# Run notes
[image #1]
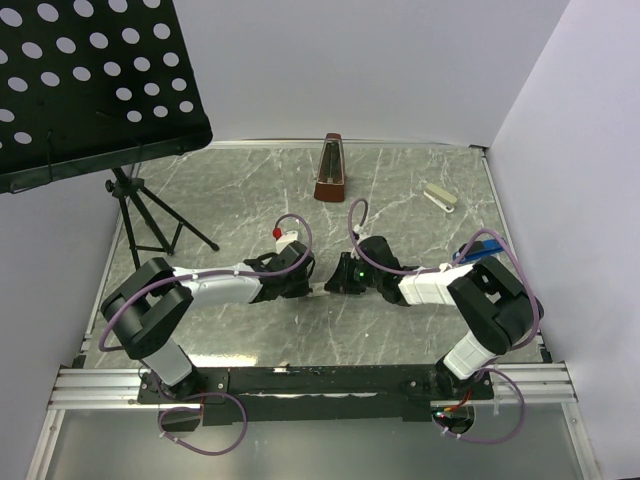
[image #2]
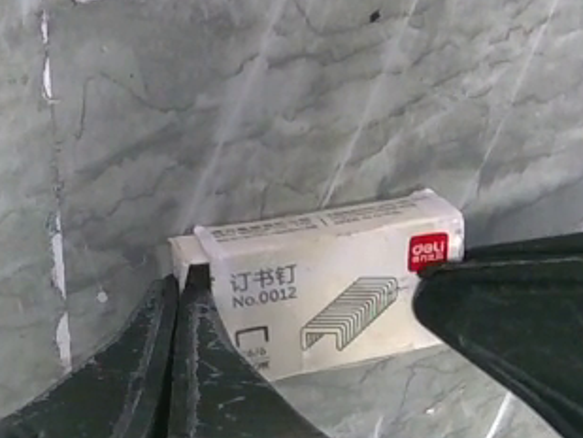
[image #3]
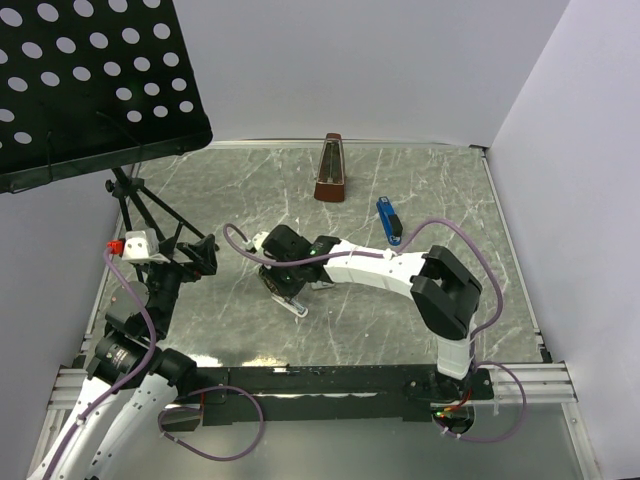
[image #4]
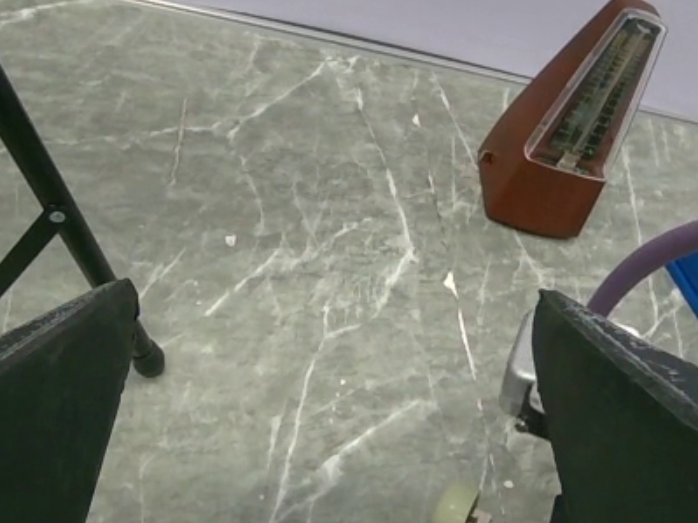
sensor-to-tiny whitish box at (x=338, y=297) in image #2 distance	15.7 centimetres.
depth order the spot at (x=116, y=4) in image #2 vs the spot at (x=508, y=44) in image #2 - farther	The spot at (x=508, y=44) in image #2.
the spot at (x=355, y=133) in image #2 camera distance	16.2 centimetres.
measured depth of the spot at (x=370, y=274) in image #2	15.7 centimetres.
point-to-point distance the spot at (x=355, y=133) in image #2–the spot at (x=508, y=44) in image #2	4.2 centimetres.
